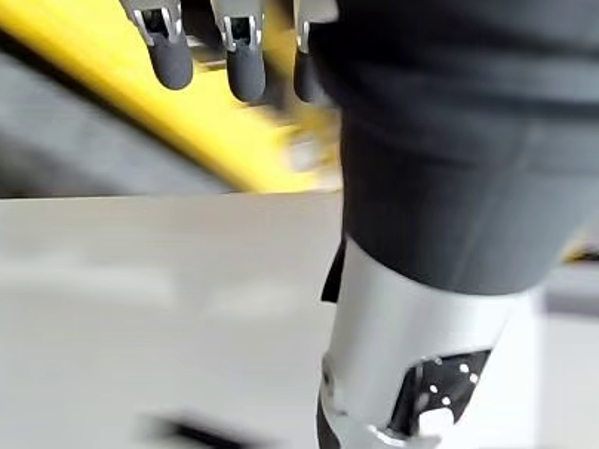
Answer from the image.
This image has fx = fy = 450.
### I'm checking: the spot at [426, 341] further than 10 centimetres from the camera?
Nope

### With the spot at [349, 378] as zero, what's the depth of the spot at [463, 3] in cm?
-4 centimetres

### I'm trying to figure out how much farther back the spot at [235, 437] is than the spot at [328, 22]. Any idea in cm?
13 centimetres

